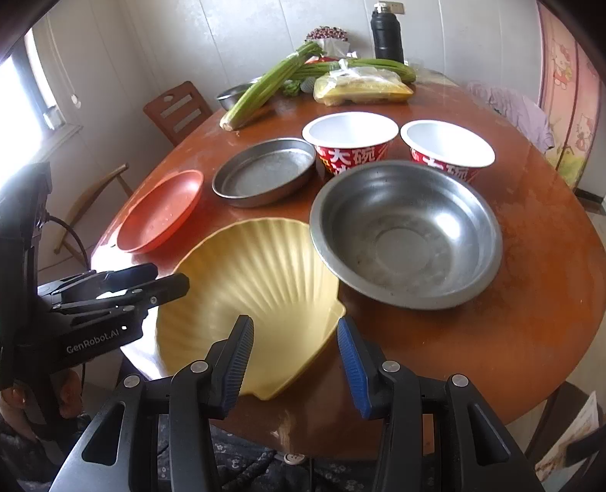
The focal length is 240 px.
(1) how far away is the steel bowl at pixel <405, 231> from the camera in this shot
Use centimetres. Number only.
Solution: 19.5
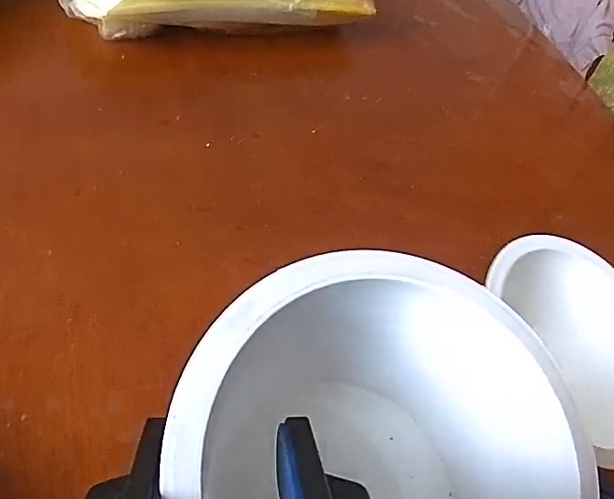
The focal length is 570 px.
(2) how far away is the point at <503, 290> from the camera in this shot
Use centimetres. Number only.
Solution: 21.3
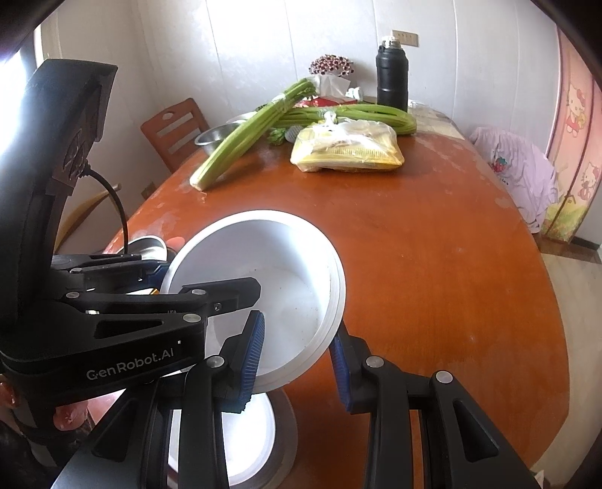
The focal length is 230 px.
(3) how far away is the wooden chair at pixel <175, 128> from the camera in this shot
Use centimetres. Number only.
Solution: 95.8
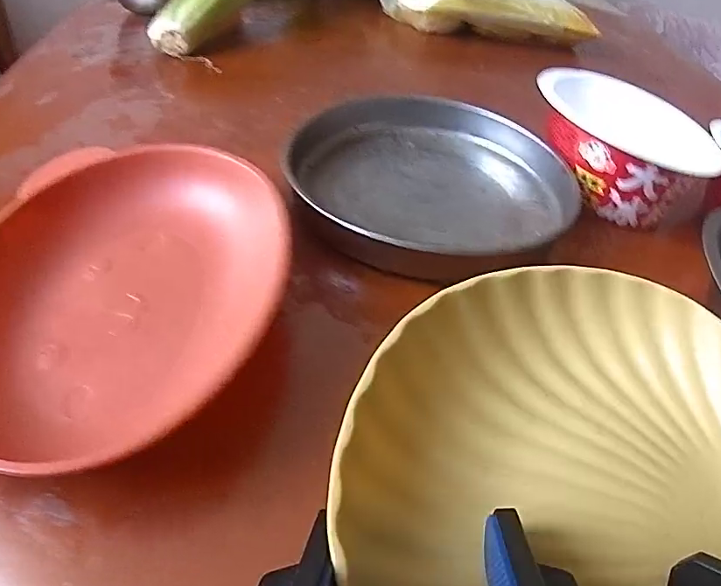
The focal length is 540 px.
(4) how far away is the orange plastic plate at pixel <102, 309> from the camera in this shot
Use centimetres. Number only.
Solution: 18.5
